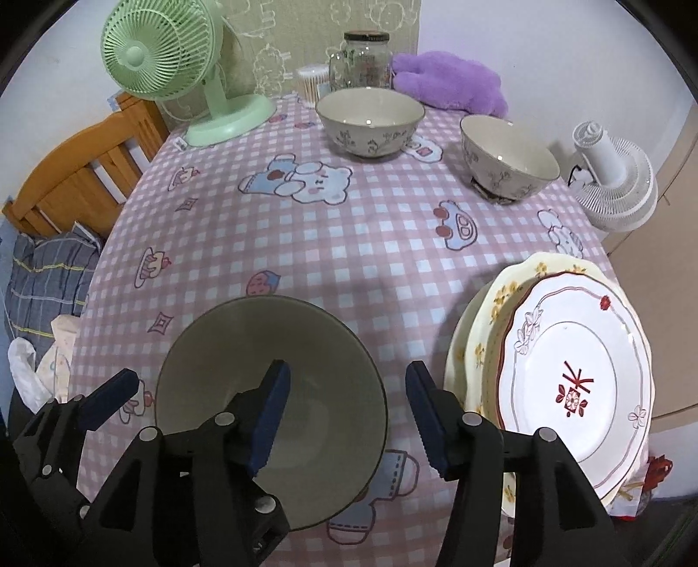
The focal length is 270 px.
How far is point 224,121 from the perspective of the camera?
13.44 inches

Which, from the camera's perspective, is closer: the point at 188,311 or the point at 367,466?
the point at 367,466

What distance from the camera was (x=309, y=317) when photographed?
141 millimetres

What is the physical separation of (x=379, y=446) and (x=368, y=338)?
101 millimetres

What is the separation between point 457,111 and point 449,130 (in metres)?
0.100

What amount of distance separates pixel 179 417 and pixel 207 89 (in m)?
0.475

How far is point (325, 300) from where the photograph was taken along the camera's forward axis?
0.220 m

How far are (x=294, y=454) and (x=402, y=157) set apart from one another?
336 mm

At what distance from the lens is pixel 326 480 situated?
119mm

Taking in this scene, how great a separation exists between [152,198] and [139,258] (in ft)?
0.380

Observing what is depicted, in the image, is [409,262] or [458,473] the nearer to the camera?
[458,473]

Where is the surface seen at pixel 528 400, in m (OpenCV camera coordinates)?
(0.124, 0.069, 0.143)

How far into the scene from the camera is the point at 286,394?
0.105 meters

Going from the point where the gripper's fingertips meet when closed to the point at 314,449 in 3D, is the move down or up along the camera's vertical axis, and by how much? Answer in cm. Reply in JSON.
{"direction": "down", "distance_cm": 5.4}

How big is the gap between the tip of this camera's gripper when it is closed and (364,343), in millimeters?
75

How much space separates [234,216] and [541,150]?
0.374 m

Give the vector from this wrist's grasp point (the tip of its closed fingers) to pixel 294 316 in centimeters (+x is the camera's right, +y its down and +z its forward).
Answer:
(-2.9, -2.7, 1.5)

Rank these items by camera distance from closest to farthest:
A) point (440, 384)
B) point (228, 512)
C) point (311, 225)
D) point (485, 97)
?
point (228, 512), point (440, 384), point (311, 225), point (485, 97)

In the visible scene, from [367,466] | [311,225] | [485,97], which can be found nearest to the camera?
[367,466]

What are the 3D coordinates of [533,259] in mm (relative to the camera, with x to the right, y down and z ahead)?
(146, -31, 172)

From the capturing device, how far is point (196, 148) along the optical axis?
348 millimetres

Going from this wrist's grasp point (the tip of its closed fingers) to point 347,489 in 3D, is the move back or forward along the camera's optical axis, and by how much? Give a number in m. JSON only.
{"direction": "back", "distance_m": 0.022}

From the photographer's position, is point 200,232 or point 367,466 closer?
point 367,466

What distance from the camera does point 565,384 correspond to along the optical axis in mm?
145

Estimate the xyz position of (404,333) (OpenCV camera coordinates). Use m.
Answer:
(0.045, 0.027, 0.206)

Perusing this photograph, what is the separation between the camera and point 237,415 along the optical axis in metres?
0.077

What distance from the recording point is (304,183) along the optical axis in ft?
0.933
